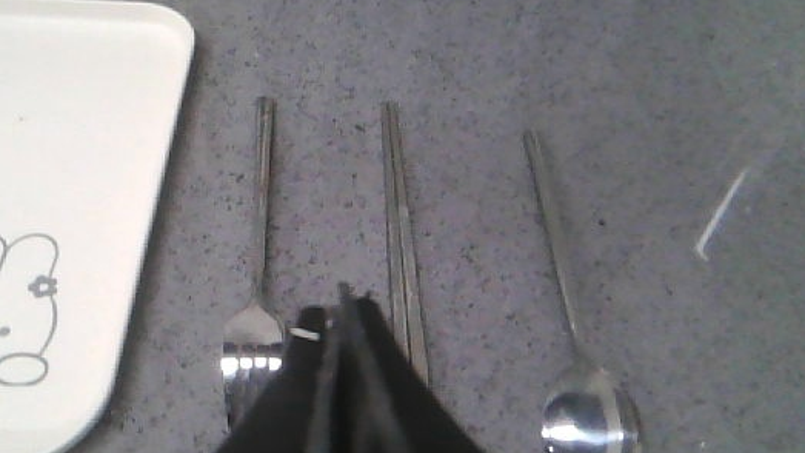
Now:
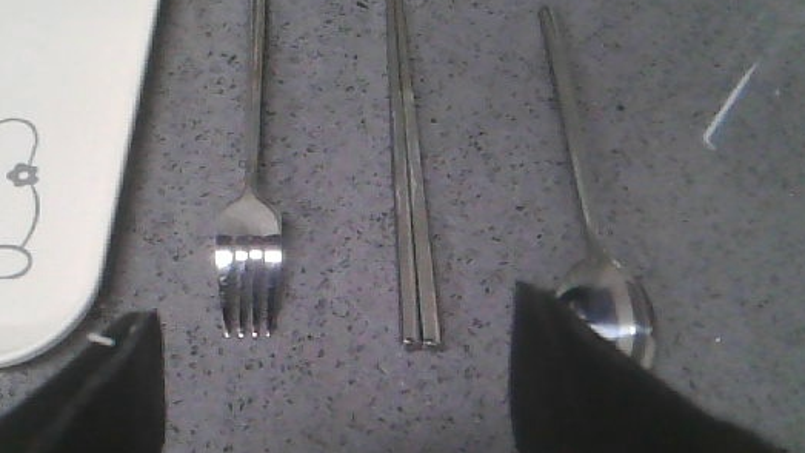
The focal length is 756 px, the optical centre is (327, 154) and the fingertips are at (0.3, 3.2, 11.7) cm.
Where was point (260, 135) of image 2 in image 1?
[265, 248]
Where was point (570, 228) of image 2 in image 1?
[558, 337]
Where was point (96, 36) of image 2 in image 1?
[115, 157]
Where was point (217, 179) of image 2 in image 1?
[225, 290]
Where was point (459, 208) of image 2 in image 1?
[453, 317]
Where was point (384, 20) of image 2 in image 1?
[380, 142]
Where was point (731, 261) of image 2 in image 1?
[713, 368]
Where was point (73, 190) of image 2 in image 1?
[89, 300]
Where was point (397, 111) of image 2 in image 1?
[393, 226]
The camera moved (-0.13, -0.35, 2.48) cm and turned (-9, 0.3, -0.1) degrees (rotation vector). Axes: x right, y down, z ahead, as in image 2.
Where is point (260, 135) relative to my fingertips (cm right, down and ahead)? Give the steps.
In image 1: (265, 248)
Lens distortion: small
Corrected for the turn = (265, 248) rotated by (9, -0.3, 0.1) degrees = (261, 129)
Shift in y = 129 − 135 = -6 px, too small to triangulate
Depth ≈ 31.6 cm
Right of the camera = (x − centre x) × depth ÷ focal length = (260 − 327) × 31.6 ÷ 756 = -2.8 cm
Down from the camera = (y − centre y) × depth ÷ focal length = (135 − 154) × 31.6 ÷ 756 = -0.8 cm
Offset = (right, down, depth) − fingertips = (-2.8, -0.8, 31.6) − (0.3, 3.2, 11.7) = (-3.1, -4.0, 19.9) cm
Is that point where the fingertips would close? no
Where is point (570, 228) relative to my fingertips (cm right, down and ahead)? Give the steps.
In image 1: (558, 337)
Lens distortion: small
Corrected for the turn = (558, 337) rotated by (9, -0.3, 0.1) degrees = (548, 215)
Shift in x = 548 − 570 = -22 px
Pixels from centre = 548 − 327 = 221 px
Depth = (focal length × move right − pixels from centre × move ahead) ÷ shift = (756 × (-0.13) − 221 × 2.48) ÷ (-22) = (-98.28 − 548.08) ÷ (-22) = -646.36 ÷ (-22) = 29.4 cm
Right of the camera = (x − centre x) × depth ÷ focal length = (570 − 327) × 29.4 ÷ 756 = 9.4 cm
Down from the camera = (y − centre y) × depth ÷ focal length = (228 − 154) × 29.4 ÷ 756 = 2.9 cm
Offset = (right, down, depth) − fingertips = (9.4, 2.9, 29.4) − (0.3, 3.2, 11.7) = (9.1, -0.3, 17.7) cm
Is that point where the fingertips would close? no
